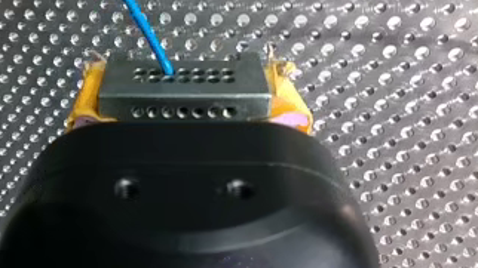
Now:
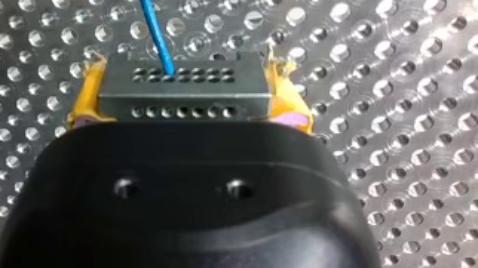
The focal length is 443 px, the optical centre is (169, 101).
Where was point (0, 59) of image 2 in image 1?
[57, 93]
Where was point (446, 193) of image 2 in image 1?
hidden
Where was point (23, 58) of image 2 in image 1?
[72, 95]
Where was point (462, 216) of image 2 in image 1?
hidden
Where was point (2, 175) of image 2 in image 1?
hidden
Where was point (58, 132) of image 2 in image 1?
hidden
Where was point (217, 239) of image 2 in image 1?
on the gripper
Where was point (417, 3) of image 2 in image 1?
[313, 99]
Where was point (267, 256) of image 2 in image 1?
on the gripper
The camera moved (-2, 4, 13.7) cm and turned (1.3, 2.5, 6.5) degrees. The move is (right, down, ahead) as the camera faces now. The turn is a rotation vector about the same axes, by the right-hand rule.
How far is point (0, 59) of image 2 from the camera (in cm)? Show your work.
In image 1: (57, 93)
Lens distortion: small
Corrected for the turn = (57, 93) rotated by (-1.3, -2.5, -6.5) degrees = (37, 117)
Parallax in y = 117 − 59 = 58 px
Pixels from centre = 117 − 101 = 16 px
Depth = (focal length × move down − pixels from centre × move ahead) ÷ parallax = (443 × 4 − 16 × 13.7) ÷ 58 = (1772 − 219.2) ÷ 58 = 1552.8 ÷ 58 = 26.8 cm
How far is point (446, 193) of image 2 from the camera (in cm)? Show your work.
In image 1: hidden, so can't triangulate
Estimated depth ≈ 23.7 cm
